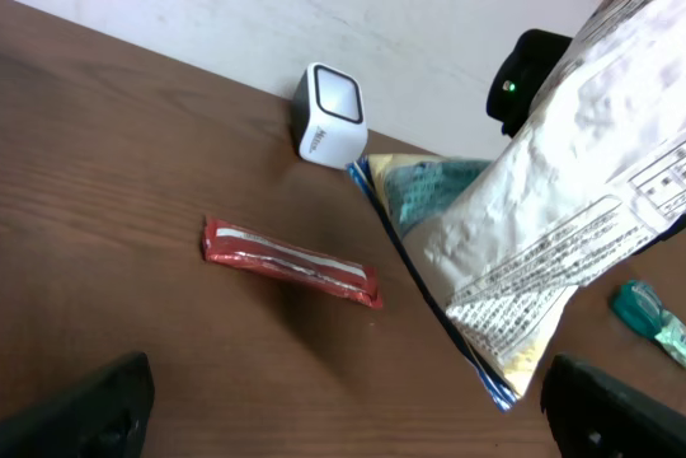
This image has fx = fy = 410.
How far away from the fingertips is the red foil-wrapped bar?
30.1 centimetres.
